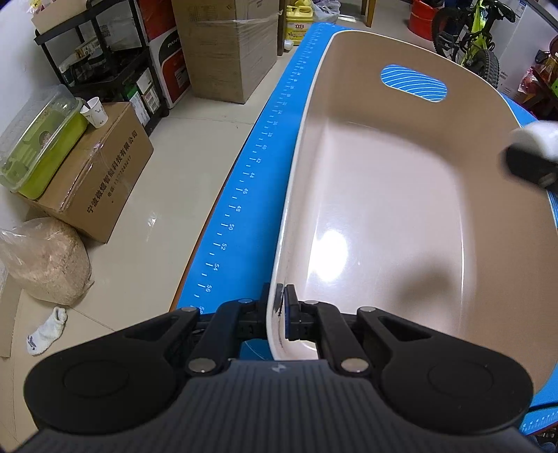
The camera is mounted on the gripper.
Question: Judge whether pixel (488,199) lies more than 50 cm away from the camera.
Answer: no

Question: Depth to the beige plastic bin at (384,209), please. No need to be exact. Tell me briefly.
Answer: The depth is 24 cm.

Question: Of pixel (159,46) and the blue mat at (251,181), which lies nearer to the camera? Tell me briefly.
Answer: The blue mat at (251,181) is the nearer one.

